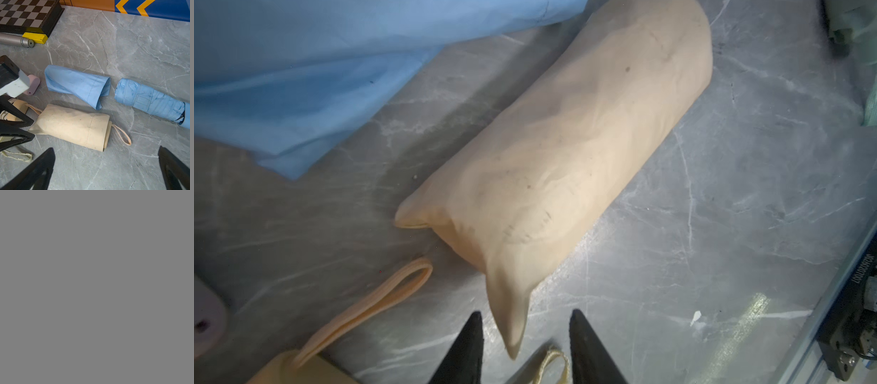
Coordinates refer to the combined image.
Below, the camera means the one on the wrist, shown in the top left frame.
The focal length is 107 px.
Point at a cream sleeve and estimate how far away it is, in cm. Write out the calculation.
Pixel: (72, 125)
Edge pixels: (38, 115), (109, 134)
Size in the image = √((109 − 38)² + (134 − 115)²) = 73 px
True size ≈ 16.3 cm
Distance = focal length × true size ÷ size in the image = 107 × 16.3 ÷ 73 = 23.9 cm
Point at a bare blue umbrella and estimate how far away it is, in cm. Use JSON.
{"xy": [151, 100], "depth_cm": 23.0}
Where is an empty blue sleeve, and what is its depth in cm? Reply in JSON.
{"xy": [76, 85], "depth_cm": 26.2}
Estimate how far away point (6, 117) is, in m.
0.250
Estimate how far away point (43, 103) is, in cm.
30.0
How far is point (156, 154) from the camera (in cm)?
22.6
